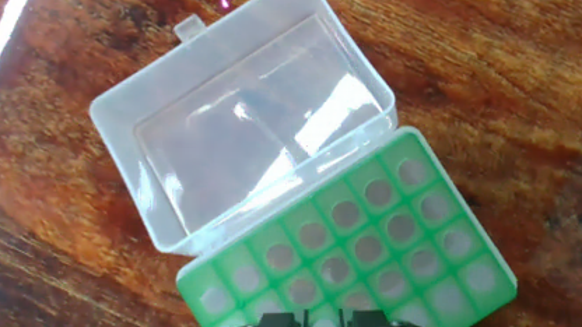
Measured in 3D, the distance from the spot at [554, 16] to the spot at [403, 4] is 9.2 centimetres.
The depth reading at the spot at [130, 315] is 39.8 centimetres.
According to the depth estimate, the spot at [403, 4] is 38.6 centimetres from the camera.
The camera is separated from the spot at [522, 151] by 37.3 centimetres.
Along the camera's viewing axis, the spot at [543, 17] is 37.5 centimetres out.
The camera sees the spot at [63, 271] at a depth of 40.6 centimetres.
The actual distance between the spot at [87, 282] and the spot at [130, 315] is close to 3.4 centimetres.
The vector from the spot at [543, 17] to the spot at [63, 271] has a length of 33.5 centimetres.
